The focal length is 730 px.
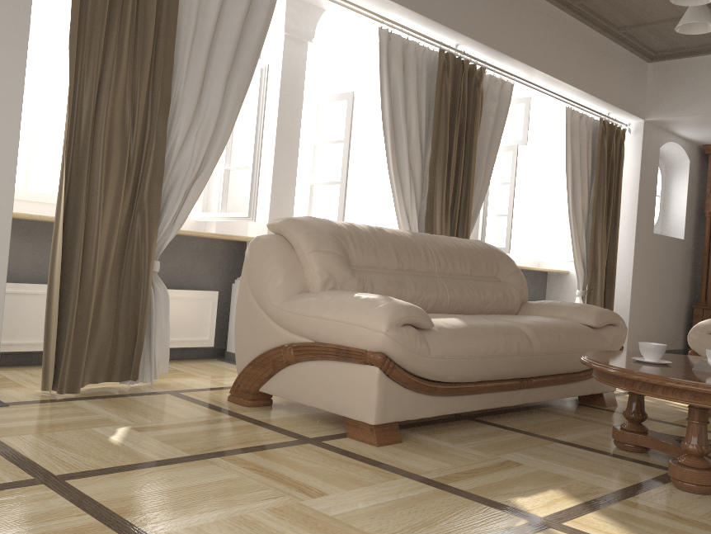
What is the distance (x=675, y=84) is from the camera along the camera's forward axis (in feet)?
22.6

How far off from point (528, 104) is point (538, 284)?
2.12 m

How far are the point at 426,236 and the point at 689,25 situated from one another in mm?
1643

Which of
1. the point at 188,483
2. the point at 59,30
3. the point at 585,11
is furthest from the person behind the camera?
the point at 585,11

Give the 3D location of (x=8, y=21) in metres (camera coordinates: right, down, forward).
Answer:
(-1.38, -0.97, 2.85)

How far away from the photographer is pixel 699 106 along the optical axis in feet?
22.0

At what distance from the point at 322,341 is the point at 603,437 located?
4.48 ft

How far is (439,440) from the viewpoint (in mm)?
2992

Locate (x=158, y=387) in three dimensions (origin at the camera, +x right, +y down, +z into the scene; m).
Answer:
(-0.97, 0.59, 3.59)

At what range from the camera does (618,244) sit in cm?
719

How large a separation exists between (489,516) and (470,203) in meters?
3.37

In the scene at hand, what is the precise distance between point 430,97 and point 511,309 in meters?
1.64

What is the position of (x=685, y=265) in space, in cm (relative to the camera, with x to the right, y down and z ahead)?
(359, -2, 801)

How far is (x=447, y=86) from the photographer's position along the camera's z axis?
197 inches

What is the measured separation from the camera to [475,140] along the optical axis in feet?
17.3

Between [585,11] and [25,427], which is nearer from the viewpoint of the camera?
[25,427]

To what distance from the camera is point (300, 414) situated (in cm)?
325

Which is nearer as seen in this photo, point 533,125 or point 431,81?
point 431,81

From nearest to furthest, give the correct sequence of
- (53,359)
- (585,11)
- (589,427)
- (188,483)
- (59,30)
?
(188,483), (53,359), (589,427), (59,30), (585,11)

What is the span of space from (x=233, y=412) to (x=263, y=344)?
12.7 inches

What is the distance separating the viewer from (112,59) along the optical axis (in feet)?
10.7

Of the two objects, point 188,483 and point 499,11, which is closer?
point 188,483

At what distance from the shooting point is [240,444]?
104 inches
